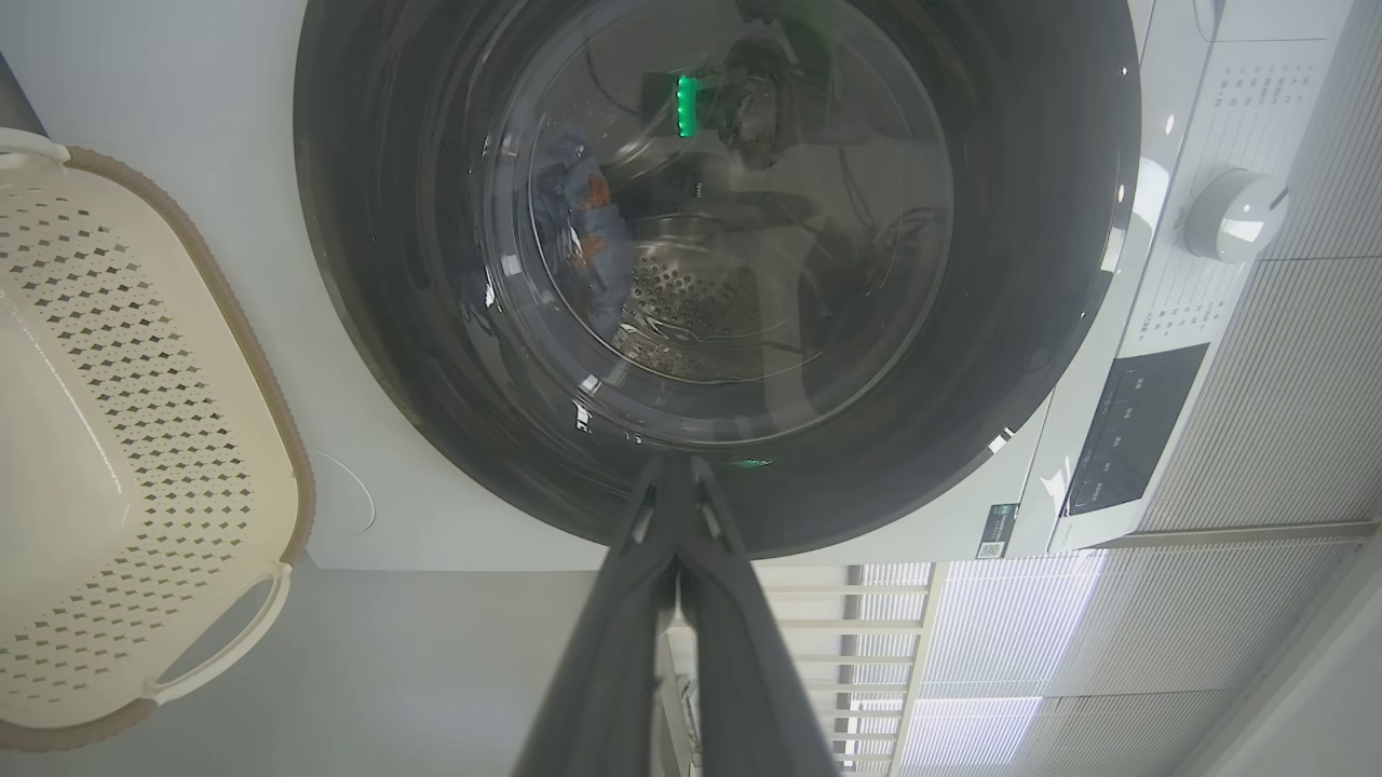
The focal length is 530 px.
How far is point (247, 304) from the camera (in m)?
0.38
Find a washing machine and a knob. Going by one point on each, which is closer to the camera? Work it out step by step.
Washing machine: at (832, 244), depth ≈ 35.7 cm
Knob: at (1235, 219), depth ≈ 31.8 cm
Comparison: 31.8 < 35.7
Closer: knob
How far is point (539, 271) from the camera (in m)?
0.37
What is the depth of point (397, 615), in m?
0.70
